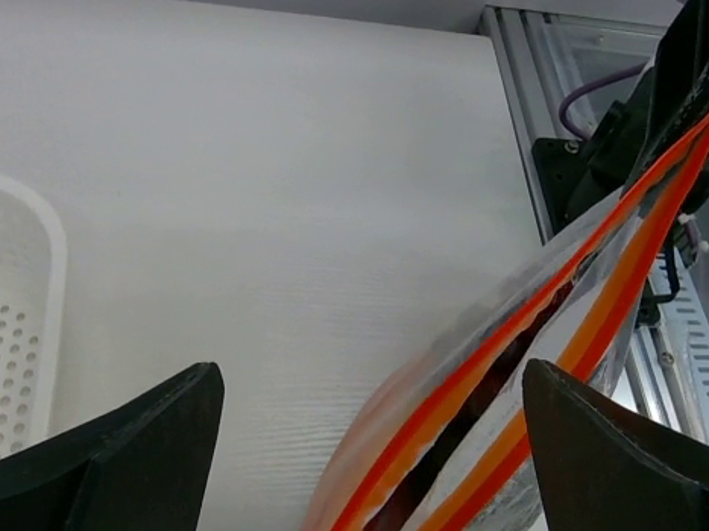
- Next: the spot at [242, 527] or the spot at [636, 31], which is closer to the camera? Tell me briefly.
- Looks like the spot at [242, 527].
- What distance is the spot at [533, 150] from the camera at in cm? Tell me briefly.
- 55.5 cm, roughly.
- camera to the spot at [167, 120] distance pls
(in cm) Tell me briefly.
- 51.4 cm from the camera.
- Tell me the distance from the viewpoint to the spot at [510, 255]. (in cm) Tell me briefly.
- Approximately 49.0 cm.
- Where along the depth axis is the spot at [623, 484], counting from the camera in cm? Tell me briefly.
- Somewhere near 8.6 cm.
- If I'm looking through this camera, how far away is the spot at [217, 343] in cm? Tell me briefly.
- Estimated at 40.5 cm.
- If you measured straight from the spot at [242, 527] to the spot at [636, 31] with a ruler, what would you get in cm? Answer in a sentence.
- My estimate is 69.4 cm.
